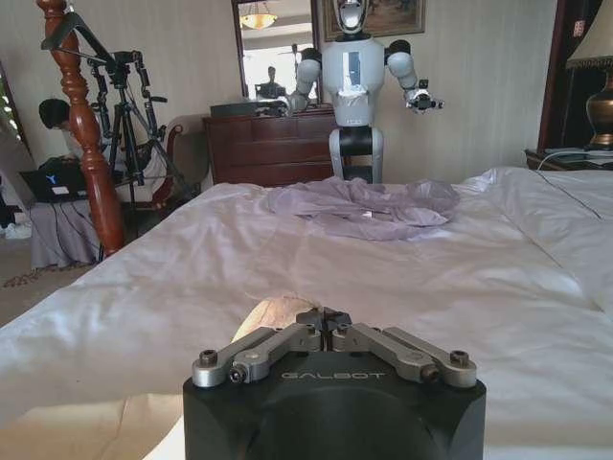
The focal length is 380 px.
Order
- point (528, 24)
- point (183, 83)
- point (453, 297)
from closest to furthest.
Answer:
point (453, 297) → point (528, 24) → point (183, 83)

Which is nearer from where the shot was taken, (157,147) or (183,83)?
(157,147)

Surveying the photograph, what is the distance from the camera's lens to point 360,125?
1.828 m

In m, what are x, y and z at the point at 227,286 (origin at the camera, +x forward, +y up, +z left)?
(0.748, -0.107, 0.149)

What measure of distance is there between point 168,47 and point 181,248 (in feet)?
9.835

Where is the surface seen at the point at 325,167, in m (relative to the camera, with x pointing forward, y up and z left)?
(3.024, 0.524, -0.183)

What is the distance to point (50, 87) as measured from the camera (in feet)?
11.760

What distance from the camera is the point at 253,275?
0.788m

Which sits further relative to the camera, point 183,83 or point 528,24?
point 183,83

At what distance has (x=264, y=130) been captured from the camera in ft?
9.738

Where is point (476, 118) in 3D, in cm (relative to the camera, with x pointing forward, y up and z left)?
(315.0, 96.3, -146.9)

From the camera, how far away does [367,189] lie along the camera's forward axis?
1.239 meters

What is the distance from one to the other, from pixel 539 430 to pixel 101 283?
2.618ft

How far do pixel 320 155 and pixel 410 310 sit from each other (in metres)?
2.487

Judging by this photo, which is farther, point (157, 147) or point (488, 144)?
point (488, 144)

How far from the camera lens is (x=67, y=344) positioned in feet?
1.991

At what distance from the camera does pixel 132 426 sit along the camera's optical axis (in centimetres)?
44.6

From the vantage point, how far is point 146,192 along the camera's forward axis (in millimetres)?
2961

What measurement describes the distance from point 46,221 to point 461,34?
3.346 metres

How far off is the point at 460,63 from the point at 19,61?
402.0cm

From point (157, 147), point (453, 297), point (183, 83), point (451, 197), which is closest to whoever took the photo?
point (453, 297)

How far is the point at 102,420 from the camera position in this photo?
1.503ft

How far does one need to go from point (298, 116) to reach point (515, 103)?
5.893 feet
